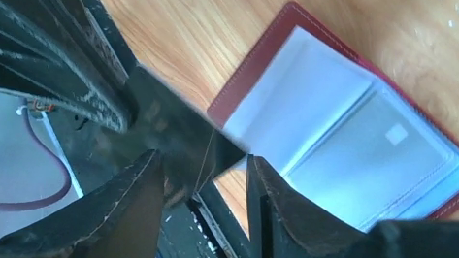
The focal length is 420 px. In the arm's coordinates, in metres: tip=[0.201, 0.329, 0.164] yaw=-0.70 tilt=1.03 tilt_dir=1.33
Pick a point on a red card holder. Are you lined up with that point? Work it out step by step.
Red card holder: at (294, 16)
Spot straight below the gripper: (231, 157)
Gap right in the picture ≈ -0.028 m (measured in the arm's xy plane; from this camera angle, the point appears right of the landing spot)
Gap up in the picture ≈ 0.078 m
Picture right, in the arm's axes = (cos(yaw), sin(yaw)) = (cos(-0.70), sin(-0.70)) = (0.765, -0.644)
Picture up, in the arm's axes = (-sin(yaw), cos(yaw)) = (0.644, 0.765)
Move = gap right * picture right + gap up * picture up = -0.028 * (0.765, -0.644) + 0.078 * (0.644, 0.765) = (0.029, 0.078) m
New position = tip + move = (0.201, 0.329) + (0.029, 0.078) = (0.230, 0.407) m
Distance to move = sqrt(0.029^2 + 0.078^2) = 0.083 m
Lined up (within 0.02 m)? 0.083 >= 0.02, so no
